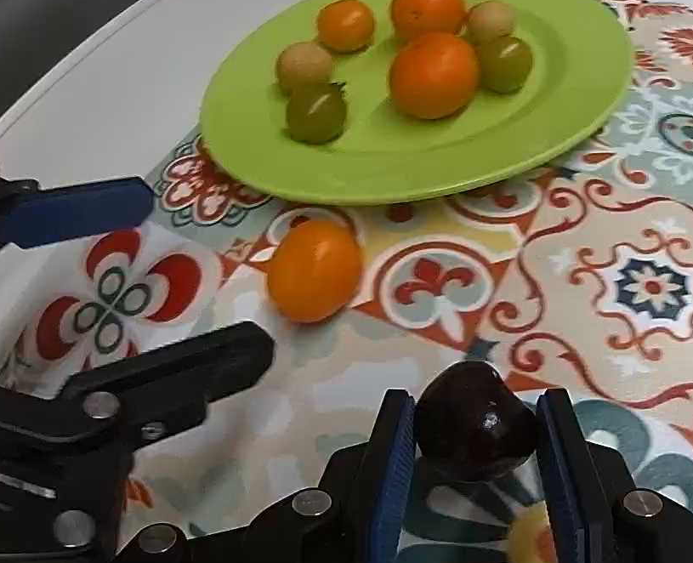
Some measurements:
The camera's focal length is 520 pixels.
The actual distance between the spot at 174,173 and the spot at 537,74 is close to nineteen centimetres.
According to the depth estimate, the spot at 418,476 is fourteen centimetres from the camera.
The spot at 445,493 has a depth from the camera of fourteen centimetres.
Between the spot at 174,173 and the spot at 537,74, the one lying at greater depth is the spot at 174,173.
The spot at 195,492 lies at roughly sixteen centimetres from the camera.
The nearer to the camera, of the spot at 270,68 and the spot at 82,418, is the spot at 82,418.
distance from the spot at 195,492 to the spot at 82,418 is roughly eight centimetres
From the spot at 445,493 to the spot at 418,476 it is one centimetre.
